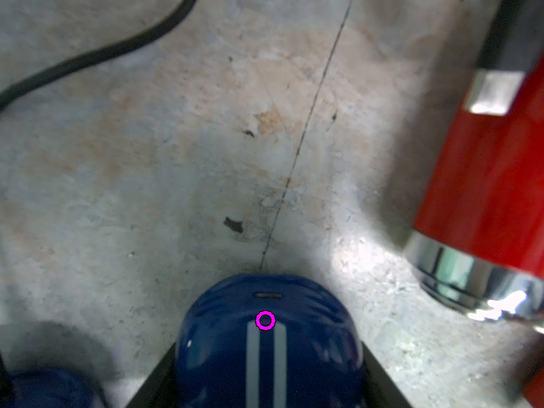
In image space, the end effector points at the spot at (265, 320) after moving up.
